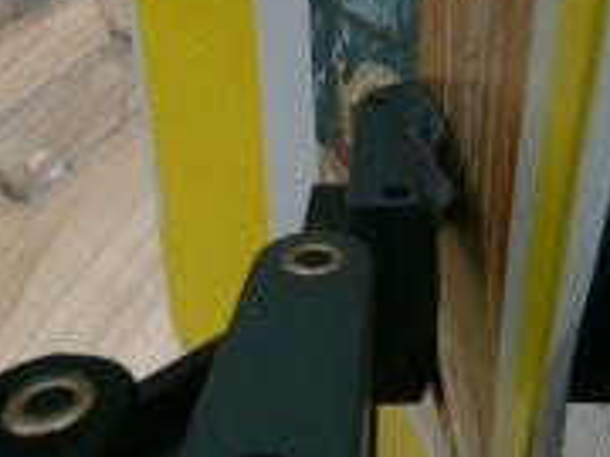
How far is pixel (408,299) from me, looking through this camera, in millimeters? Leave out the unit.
85
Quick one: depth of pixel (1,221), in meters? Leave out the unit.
0.26
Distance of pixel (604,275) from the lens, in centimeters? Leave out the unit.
8
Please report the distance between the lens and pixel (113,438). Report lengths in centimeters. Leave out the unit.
6
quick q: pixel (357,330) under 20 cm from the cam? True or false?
true
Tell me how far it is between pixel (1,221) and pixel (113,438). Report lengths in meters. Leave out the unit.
0.22
